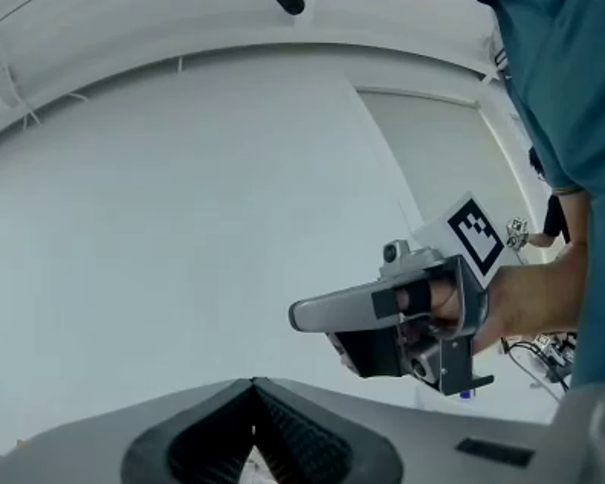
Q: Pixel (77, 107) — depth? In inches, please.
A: 34.6 in.
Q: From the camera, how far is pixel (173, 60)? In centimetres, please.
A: 108.1 cm.
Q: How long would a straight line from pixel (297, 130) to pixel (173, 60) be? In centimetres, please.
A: 95.2 cm.
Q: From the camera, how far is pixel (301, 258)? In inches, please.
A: 33.2 in.
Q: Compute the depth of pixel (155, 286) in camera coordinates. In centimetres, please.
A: 70.3 cm.
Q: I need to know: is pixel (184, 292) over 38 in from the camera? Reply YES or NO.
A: NO.
